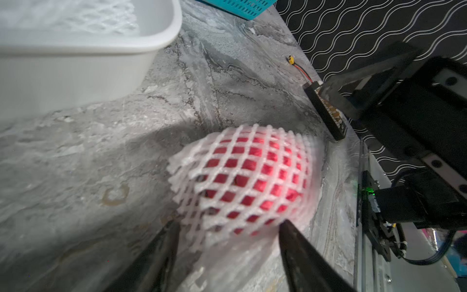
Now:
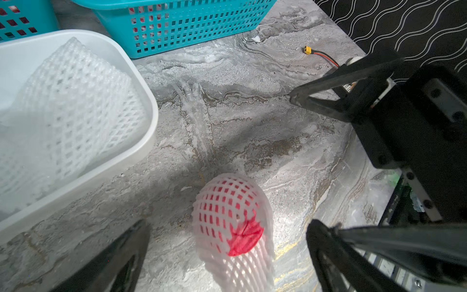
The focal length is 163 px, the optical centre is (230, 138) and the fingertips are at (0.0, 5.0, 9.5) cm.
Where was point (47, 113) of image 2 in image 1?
out of view
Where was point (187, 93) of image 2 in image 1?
[186, 44]
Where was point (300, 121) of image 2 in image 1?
[293, 117]
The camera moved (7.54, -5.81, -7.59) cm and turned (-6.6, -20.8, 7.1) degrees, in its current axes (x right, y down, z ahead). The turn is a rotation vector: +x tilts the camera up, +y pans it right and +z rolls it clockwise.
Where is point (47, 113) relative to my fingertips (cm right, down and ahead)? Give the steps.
In image 1: out of view, so can't triangulate
Depth ≈ 15.0 cm
Right of the camera ≈ -16.9 cm
Down from the camera ≈ -2.1 cm
From the fingertips = (right, down, depth) - fingertips = (-16.9, -2.1, 15.0) - (0.0, 5.0, 9.5) = (-16.9, -7.1, 5.5) cm
If I closed now, would that point be between the fingertips? no
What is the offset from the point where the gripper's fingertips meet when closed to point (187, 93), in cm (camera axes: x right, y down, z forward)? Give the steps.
In image 1: (186, 44)
Lens distortion: small
Corrected for the turn = (186, 44) rotated by (6.6, 20.8, -7.1) degrees = (232, 25)
Parallax in y = 25 - 93 = -68 px
Pixels from centre = 25 - 138 = -113 px
Depth = (focal length · move down - pixels from centre · move ahead) / parallax = (163 · (-5.81) - (-113) · (-7.59)) / (-68) = (-947.03 - 857.67) / (-68) = -1804.7 / (-68) = 26.5 cm
Right of the camera ≈ -6.9 cm
Down from the camera ≈ -6.7 cm
From the fingertips = (right, down, depth) - fingertips = (-6.9, -6.7, 26.5) - (0.0, 5.0, 9.5) = (-6.9, -11.7, 17.0) cm
If I closed now, would that point be between the fingertips? no
